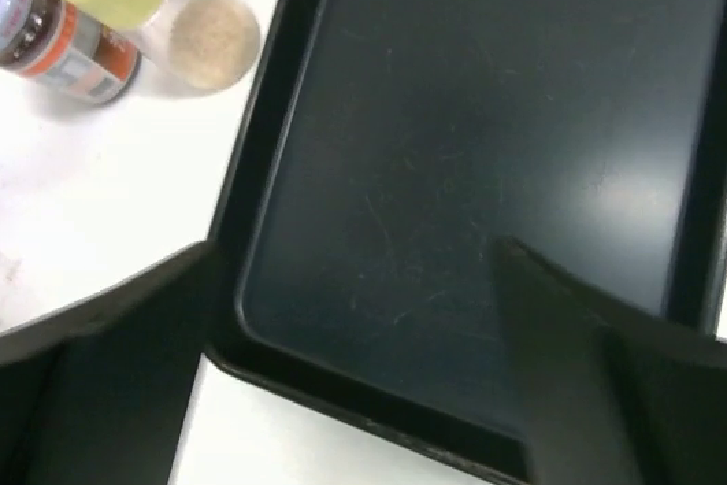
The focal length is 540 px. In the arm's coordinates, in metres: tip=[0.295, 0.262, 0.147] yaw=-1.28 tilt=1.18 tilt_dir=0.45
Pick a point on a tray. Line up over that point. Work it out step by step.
Tray: pixel (520, 95)
Where the gripper would land: (458, 286)
Offset right in the picture: about 0.037 m
Offset up in the picture: about 0.093 m
Picture right, in the arm's axes = (cos(yaw), sin(yaw)) = (cos(-1.28), sin(-1.28)) = (0.287, -0.958)
Picture up, in the arm's axes = (-sin(yaw), cos(yaw)) = (0.958, 0.287)
Move = offset right * picture right + offset up * picture up = 0.037 * (0.287, -0.958) + 0.093 * (0.958, 0.287) = (0.100, -0.009) m
Goal = tip + move = (0.295, 0.262) + (0.100, -0.009) = (0.395, 0.253) m
Length of the move = sqrt(0.100^2 + (-0.009)^2) = 0.100 m
Already lined up (within 0.02 m)? 0.100 >= 0.02, so no
